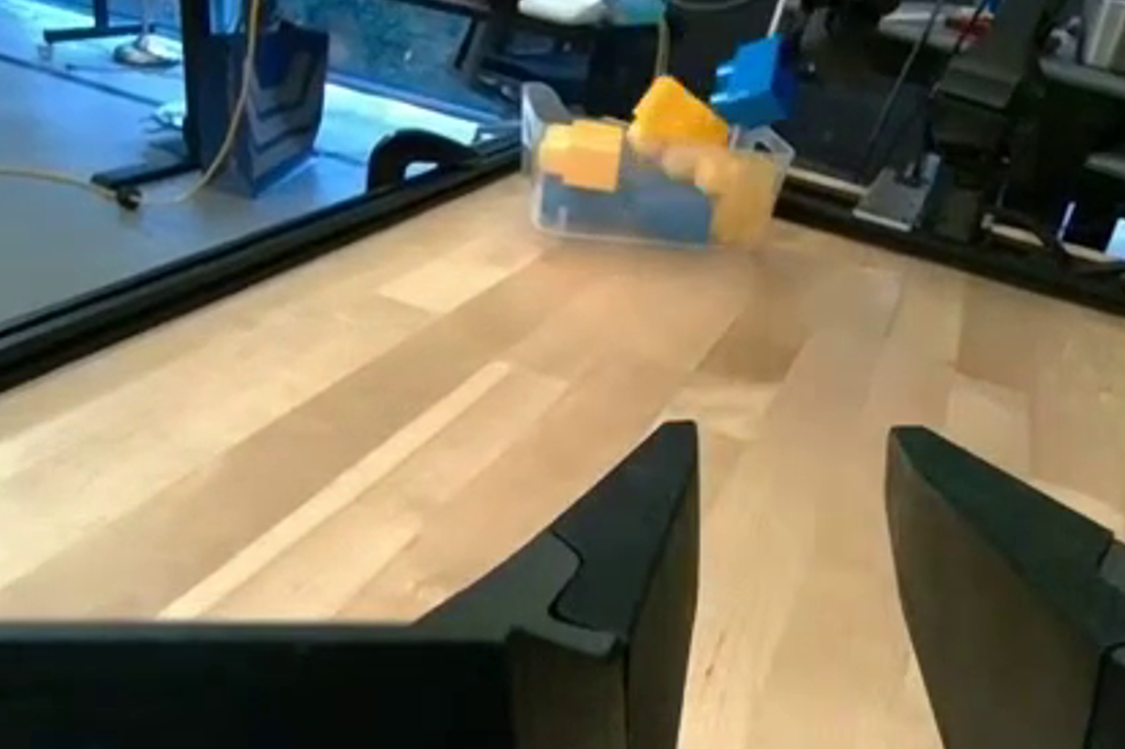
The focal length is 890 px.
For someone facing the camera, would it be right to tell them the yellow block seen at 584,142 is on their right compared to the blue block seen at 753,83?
Yes.
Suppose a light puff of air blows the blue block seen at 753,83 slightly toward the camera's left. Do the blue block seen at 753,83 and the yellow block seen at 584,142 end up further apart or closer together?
Closer together.
